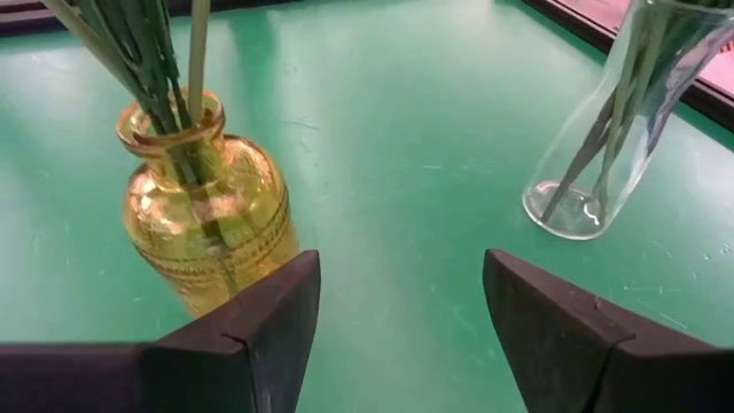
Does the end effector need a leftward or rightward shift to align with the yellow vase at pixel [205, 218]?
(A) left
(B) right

A

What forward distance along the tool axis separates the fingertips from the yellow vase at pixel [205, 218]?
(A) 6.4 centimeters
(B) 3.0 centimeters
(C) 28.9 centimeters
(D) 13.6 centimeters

B

